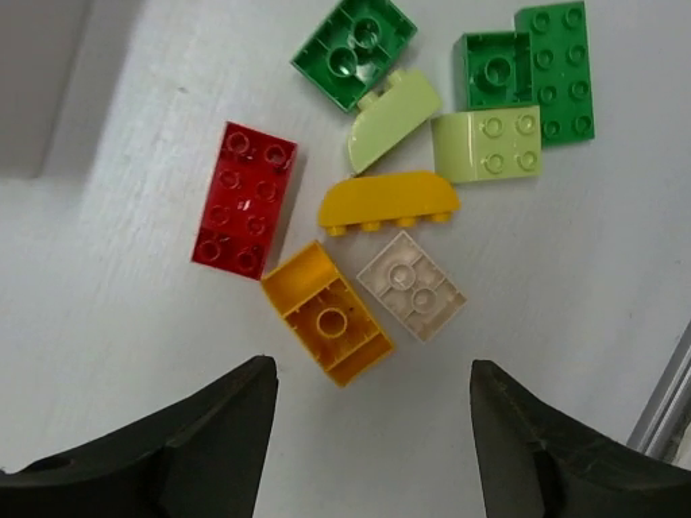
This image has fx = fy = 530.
**Question:** Does moving the green brick @ (365,34) a short way to the right in the image take it farther from the red lego @ (257,159)? Return JSON.
**Answer:** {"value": "yes"}

**Question:** On a slide of this picture viewed from its reverse side, which way from the red lego @ (257,159) is the yellow curved brick @ (401,198), left or right? Return JSON.
**Answer:** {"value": "left"}

**Question:** Cutting away the image from the top down, is the green brick @ (365,34) gone before the red lego @ (257,159)? Return JSON.
**Answer:** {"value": "yes"}

